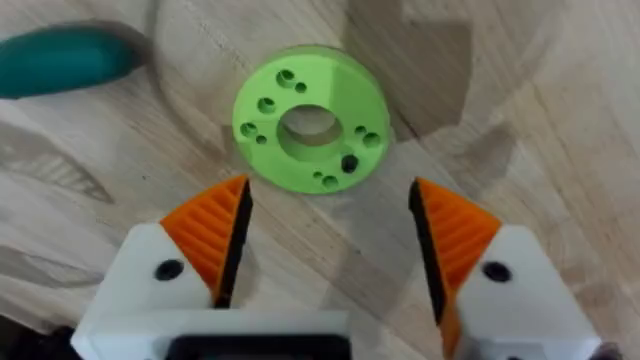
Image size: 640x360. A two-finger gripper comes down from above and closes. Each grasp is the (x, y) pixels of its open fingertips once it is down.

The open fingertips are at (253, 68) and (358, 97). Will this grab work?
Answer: No

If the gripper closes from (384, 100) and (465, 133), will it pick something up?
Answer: No

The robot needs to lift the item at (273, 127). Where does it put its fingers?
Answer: [[305, 118], [403, 140]]

